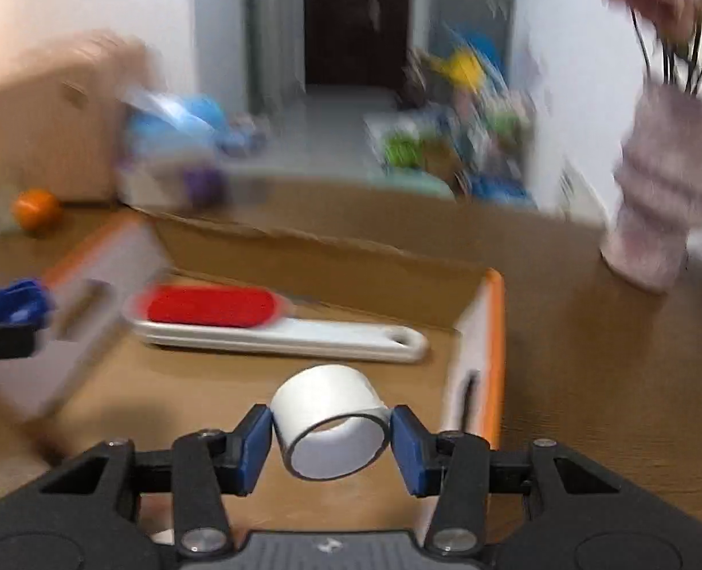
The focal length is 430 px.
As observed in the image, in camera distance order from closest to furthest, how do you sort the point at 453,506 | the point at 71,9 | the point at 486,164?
the point at 453,506
the point at 486,164
the point at 71,9

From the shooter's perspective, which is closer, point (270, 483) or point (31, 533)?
point (31, 533)

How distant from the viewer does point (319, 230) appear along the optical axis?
1.564ft

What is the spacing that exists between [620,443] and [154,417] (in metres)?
0.344

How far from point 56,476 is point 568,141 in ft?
5.130

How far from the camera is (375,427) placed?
13.5 centimetres

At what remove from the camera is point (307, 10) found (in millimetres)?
3852

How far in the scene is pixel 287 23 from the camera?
372.1 centimetres

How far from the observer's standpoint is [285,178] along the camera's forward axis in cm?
59.2

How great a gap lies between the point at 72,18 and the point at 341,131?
7.568 feet

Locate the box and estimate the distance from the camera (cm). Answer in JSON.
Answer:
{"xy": [493, 336], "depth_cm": 24.7}

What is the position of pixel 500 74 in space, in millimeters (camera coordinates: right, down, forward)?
(799, -1130, 1971)

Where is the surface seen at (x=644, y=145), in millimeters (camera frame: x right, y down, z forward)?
(308, -152, 352)

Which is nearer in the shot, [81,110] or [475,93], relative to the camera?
[81,110]

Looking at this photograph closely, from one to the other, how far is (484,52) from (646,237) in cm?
215.1

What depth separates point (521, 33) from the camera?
196.0cm

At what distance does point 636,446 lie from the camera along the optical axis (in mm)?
254

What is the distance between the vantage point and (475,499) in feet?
0.216
